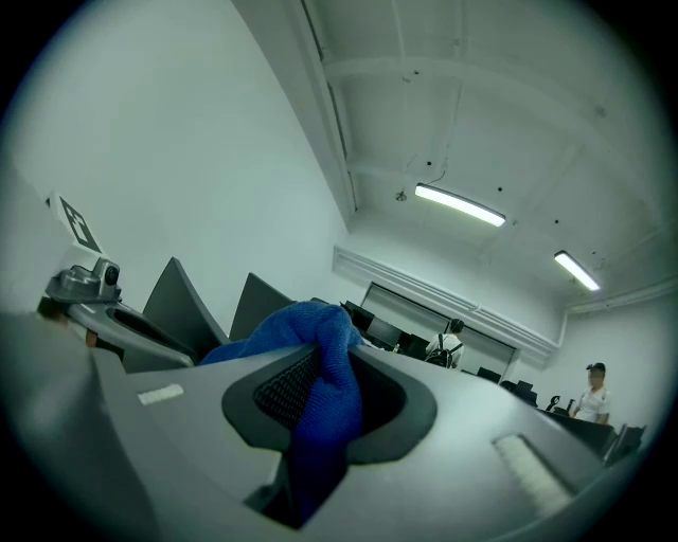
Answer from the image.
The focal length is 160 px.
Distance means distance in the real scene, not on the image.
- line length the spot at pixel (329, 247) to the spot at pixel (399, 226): 1.5 metres.
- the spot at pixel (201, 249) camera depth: 1.0 metres.
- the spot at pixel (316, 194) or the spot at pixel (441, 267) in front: The spot at pixel (316, 194).
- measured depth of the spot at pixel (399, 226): 3.1 metres.
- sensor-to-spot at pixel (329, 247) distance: 2.9 metres.
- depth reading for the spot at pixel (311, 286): 2.8 metres.
